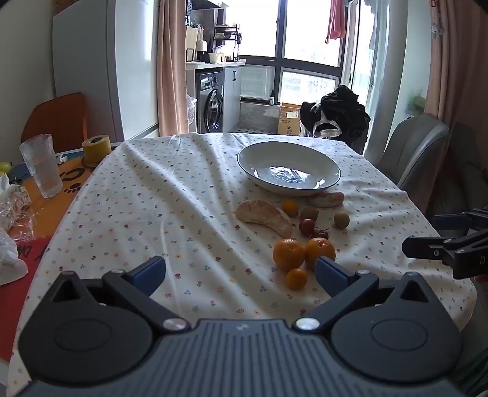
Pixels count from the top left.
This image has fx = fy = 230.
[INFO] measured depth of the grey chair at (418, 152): 80.9 cm
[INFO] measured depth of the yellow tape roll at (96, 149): 48.2 cm
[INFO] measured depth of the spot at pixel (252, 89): 276.3 cm
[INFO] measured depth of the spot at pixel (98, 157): 49.0 cm
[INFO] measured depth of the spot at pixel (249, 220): 33.7 cm
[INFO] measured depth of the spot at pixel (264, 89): 274.0 cm
